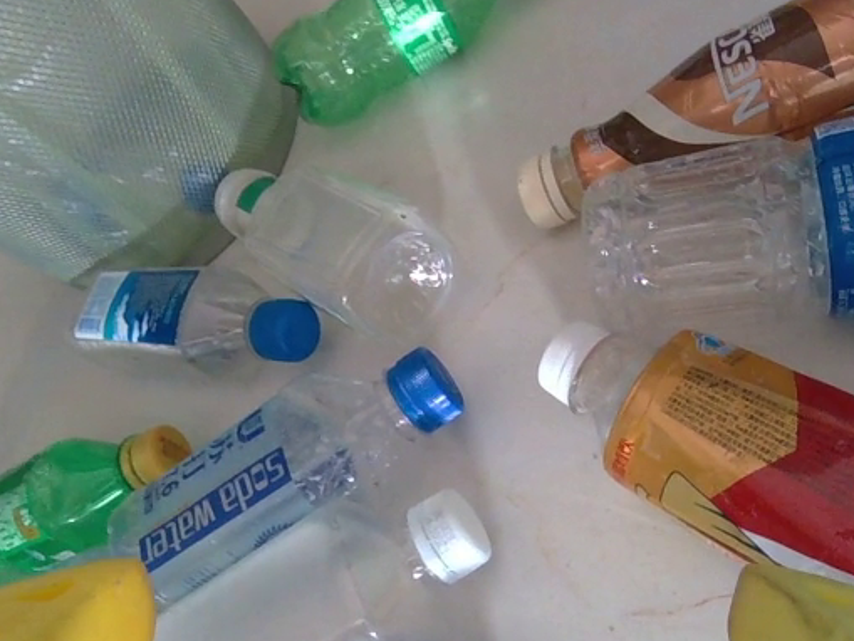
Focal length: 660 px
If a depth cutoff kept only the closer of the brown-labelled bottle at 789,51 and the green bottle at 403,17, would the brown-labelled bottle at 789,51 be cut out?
no

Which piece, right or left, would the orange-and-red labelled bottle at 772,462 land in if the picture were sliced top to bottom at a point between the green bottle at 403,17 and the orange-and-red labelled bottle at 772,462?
right

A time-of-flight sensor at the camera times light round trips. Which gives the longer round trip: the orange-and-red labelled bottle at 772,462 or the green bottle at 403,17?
the green bottle

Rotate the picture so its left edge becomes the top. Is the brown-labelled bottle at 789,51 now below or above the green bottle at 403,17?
below

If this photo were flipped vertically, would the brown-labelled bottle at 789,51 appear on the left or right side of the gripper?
right

